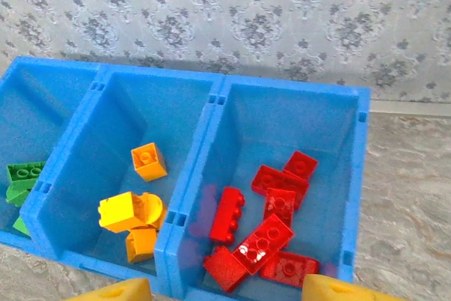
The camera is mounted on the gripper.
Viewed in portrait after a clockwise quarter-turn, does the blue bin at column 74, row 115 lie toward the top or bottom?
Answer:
top
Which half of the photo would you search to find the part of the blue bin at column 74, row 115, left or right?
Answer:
left
